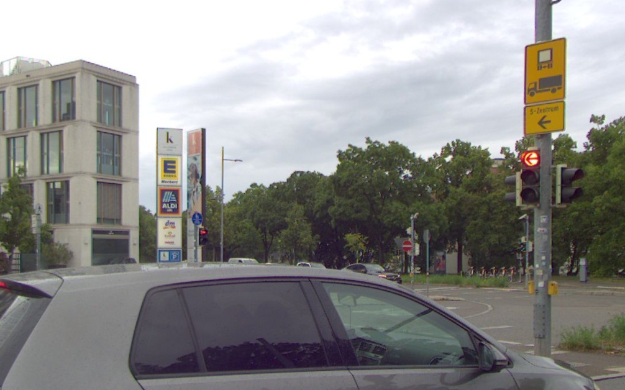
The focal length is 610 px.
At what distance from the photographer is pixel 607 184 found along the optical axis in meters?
52.2

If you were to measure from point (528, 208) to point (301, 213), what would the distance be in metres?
24.1

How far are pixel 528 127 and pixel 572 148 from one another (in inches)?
2535

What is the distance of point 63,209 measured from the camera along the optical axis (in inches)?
1874

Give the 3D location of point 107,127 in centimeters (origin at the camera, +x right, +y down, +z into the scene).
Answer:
(-1698, -536, 4958)

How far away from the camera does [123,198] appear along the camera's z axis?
167ft

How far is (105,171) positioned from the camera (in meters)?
48.9

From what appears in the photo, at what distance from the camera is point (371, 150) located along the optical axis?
63254 mm

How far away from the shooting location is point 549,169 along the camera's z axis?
56.1 meters

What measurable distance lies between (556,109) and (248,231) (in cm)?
5820

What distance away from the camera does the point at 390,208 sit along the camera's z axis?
197 ft

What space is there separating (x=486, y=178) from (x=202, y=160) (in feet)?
113

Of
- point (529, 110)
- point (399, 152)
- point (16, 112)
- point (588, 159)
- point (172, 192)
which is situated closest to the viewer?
point (529, 110)

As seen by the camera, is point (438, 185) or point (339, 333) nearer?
point (339, 333)

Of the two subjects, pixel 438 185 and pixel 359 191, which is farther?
pixel 438 185

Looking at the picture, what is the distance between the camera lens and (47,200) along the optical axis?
1913 inches

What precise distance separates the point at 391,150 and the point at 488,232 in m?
12.0

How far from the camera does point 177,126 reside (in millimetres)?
39306

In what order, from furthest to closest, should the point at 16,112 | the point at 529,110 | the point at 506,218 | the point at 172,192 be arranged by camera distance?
the point at 506,218 > the point at 16,112 > the point at 172,192 > the point at 529,110

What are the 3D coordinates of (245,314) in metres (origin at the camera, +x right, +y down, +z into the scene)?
(-0.37, 0.62, 3.24)

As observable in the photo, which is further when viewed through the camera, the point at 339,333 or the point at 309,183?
the point at 309,183

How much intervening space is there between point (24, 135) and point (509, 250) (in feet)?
170

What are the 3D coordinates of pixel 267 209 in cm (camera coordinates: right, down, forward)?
(-530, 162, 7069)
